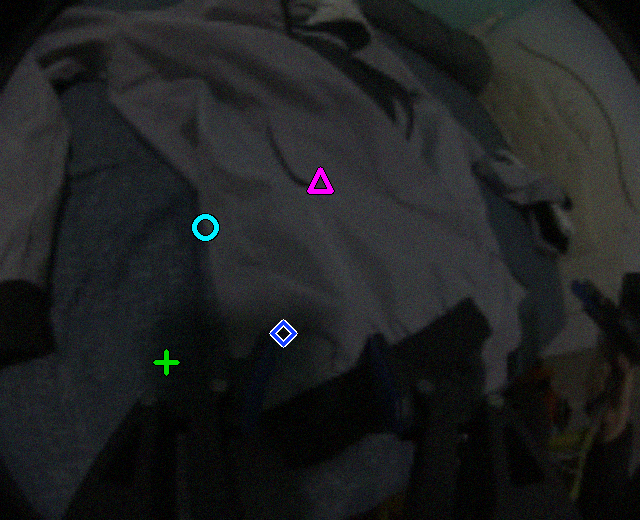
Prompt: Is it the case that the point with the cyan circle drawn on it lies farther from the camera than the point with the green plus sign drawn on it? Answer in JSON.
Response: {"estimate": true}

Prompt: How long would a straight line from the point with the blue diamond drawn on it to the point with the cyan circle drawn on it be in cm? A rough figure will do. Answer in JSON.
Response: {"estimate_cm": 7}

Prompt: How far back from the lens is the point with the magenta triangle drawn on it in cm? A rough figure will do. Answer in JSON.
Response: {"estimate_cm": 17}

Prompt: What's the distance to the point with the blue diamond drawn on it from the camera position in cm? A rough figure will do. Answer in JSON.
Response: {"estimate_cm": 12}

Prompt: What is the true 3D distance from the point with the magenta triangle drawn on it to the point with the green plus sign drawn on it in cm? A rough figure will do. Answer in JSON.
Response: {"estimate_cm": 15}

